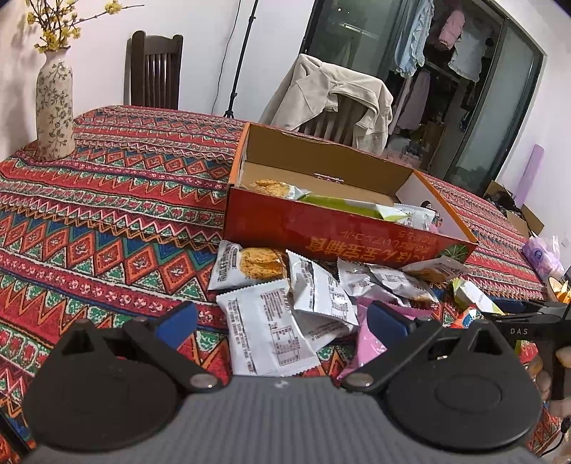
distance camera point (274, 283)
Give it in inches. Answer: 9 inches
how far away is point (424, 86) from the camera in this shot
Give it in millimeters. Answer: 2649 millimeters
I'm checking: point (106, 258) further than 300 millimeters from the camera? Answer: no
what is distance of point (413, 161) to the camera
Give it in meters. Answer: 3.50 meters
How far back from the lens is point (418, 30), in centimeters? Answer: 172 centimeters
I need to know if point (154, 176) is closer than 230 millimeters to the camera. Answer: no
